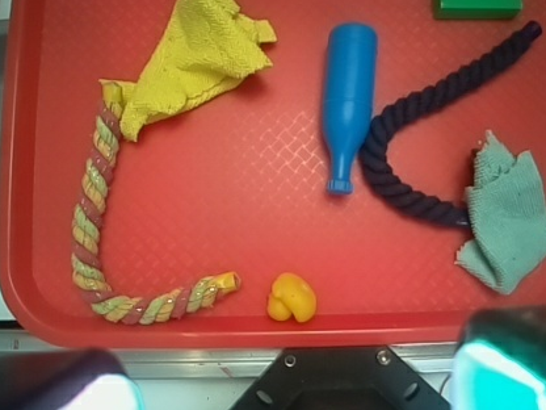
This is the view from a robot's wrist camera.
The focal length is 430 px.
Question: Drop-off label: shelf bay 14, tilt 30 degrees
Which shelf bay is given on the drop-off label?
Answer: Shelf bay 14

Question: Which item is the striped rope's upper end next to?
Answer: The upper end of the striped rope is next to the yellow cloth.

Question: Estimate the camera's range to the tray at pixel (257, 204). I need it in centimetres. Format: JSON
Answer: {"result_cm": 28.0}

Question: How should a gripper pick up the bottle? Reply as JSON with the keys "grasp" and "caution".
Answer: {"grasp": "close the fingers across the sides of the body", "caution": "avoid catching the rope beside it"}

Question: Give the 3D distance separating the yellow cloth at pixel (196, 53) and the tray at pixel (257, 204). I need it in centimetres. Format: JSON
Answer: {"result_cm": 10.3}

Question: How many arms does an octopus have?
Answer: An octopus has eight arms.

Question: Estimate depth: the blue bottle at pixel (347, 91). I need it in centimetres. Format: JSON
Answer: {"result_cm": 26.0}

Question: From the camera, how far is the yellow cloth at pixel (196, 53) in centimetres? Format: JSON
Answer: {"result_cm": 27.8}

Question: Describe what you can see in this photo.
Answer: A red tray holds a blue bottle, a dark blue rope, a striped multicoloured rope, a yellow cloth, a pale blue-green rag, a small yellow toy and a green block. The soft items lie loosely around the tray, and parts of a dark gripper show at the bottom edge.

